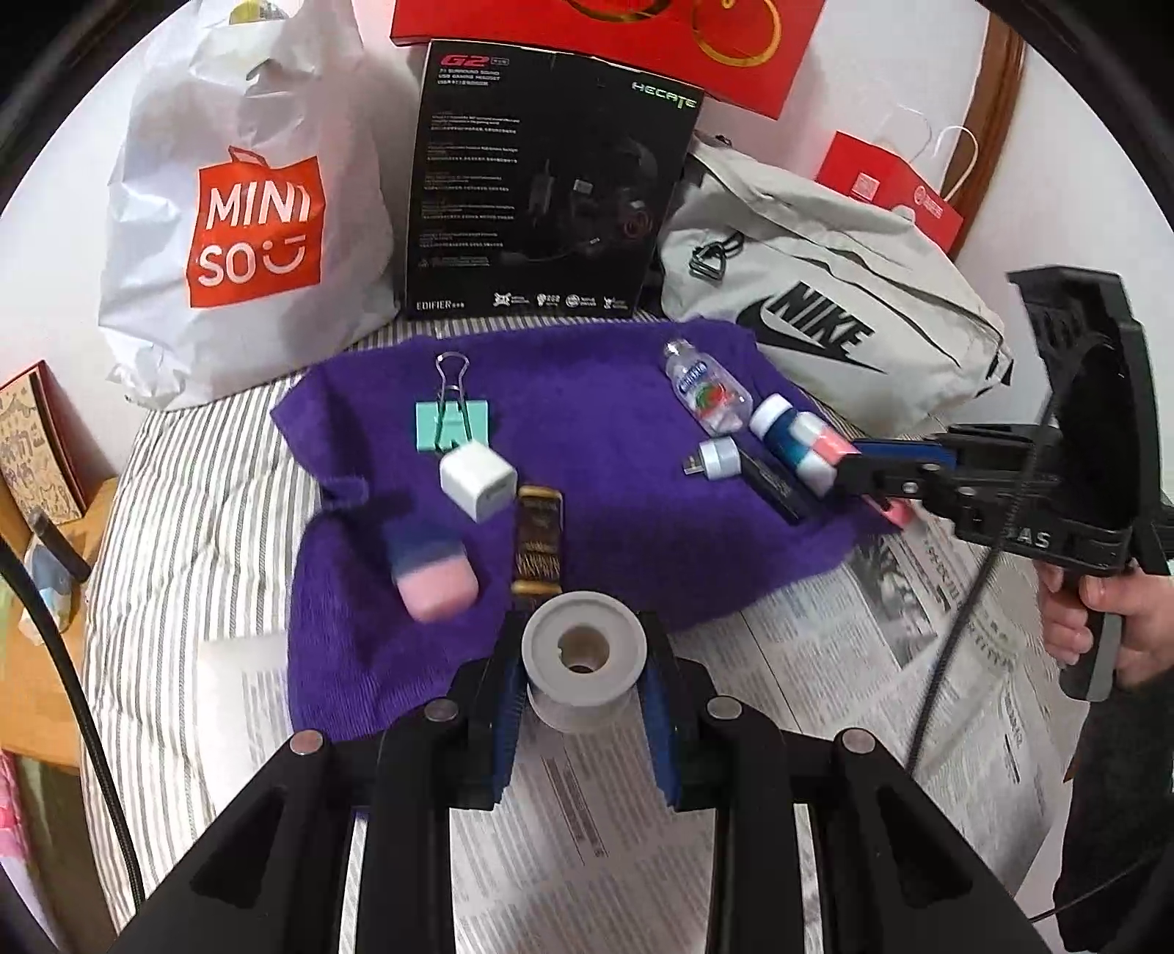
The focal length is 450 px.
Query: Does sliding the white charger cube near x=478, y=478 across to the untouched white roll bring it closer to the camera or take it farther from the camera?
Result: Closer
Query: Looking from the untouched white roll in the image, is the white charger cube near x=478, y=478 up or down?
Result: Up
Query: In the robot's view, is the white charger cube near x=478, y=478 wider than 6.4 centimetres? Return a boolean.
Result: False
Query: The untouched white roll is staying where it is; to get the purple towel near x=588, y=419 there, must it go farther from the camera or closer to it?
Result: Closer
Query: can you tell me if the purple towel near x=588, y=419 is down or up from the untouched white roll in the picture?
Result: Up
